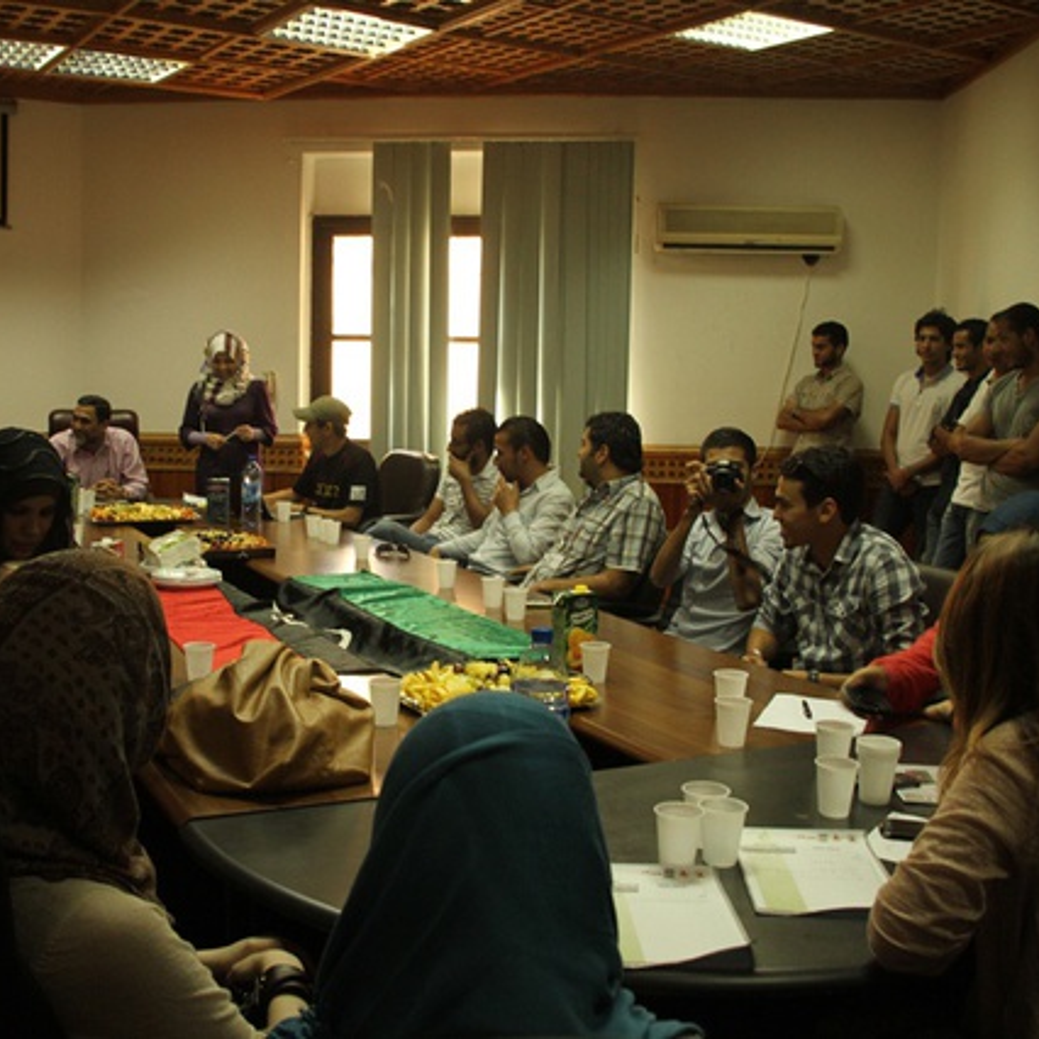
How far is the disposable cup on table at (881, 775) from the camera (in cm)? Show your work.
Opposite edges: (880, 734), (872, 807)
Actual size ≈ 11.4 cm
Size in the image = √((880 - 872)² + (807 - 734)²) = 73 px
Focal length ≈ 1340 px
Depth = focal length · actual size / size in the image = 1340 · 11.4 / 73 = 209.3 cm
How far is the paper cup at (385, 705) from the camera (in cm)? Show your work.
Opposite edges: (384, 675), (384, 728)
Actual size ≈ 9.8 cm
Size in the image = 728 - 675 = 53 px
Depth = focal length · actual size / size in the image = 1340 · 9.8 / 53 = 247.8 cm
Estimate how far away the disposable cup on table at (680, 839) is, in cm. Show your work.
Opposite edges: (677, 800), (677, 870)
Actual size ≈ 9.4 cm
Size in the image = 870 - 800 = 70 px
Depth = focal length · actual size / size in the image = 1340 · 9.4 / 70 = 179.9 cm
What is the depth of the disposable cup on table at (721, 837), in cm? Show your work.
Opposite edges: (724, 796), (724, 869)
Actual size ≈ 10.0 cm
Size in the image = 869 - 796 = 73 px
Depth = focal length · actual size / size in the image = 1340 · 10.0 / 73 = 183.6 cm
